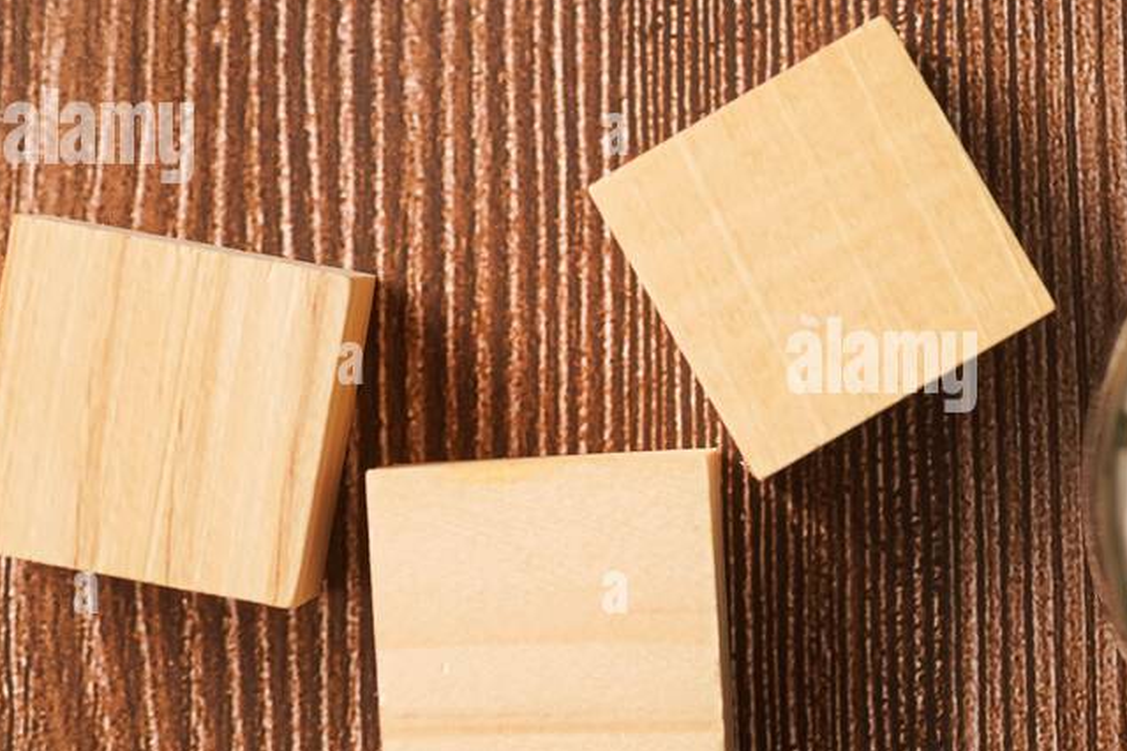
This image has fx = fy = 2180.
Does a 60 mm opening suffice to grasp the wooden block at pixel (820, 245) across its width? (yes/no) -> Yes
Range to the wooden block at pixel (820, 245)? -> The wooden block at pixel (820, 245) lies at roughly 197 mm from the camera.
